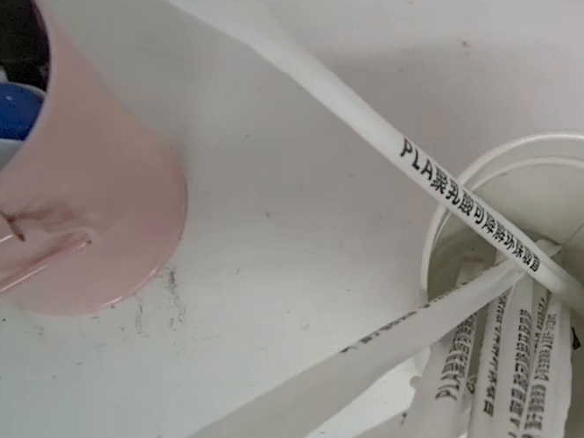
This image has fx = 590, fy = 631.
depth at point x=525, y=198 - 20.3 centimeters.
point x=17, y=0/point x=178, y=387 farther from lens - Point x=178, y=387.
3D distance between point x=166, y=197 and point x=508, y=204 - 15.5 centimeters.
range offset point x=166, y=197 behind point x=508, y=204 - 8.9 centimeters.
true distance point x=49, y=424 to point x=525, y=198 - 22.1 centimeters.
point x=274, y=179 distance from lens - 31.2 centimeters.
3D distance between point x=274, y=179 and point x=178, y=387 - 10.0 centimeters.
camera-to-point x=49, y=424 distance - 29.5 centimeters.
